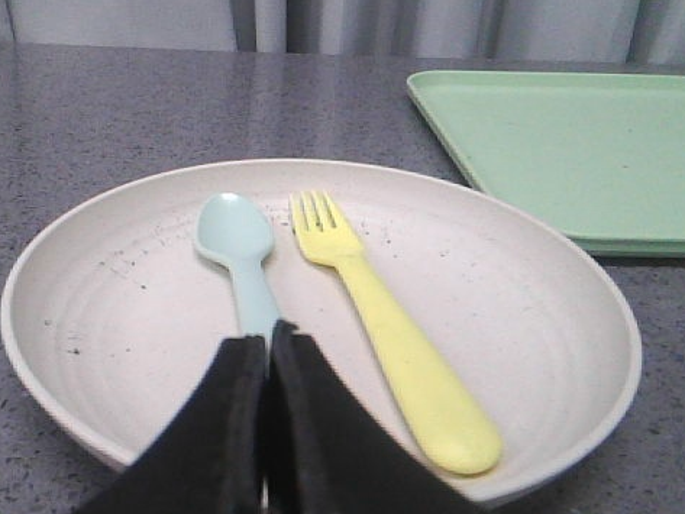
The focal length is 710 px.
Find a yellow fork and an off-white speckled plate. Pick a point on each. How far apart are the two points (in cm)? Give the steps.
Yellow fork: pixel (381, 322), depth ~ 24.3 cm
Off-white speckled plate: pixel (122, 294), depth ~ 26.5 cm
Offset across the image ~ 9.3 cm
Depth offset = 26.5 - 24.3 = 2.2 cm
Straight-line distance = sqrt(offset across the image**2 + depth offset**2) = sqrt(9.3**2 + 2.2**2) = 9.6 cm
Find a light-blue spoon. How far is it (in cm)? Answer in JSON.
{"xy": [238, 242], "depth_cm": 29.0}
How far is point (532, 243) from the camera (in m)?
0.28
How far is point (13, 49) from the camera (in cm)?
60.9
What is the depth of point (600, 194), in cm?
36.8
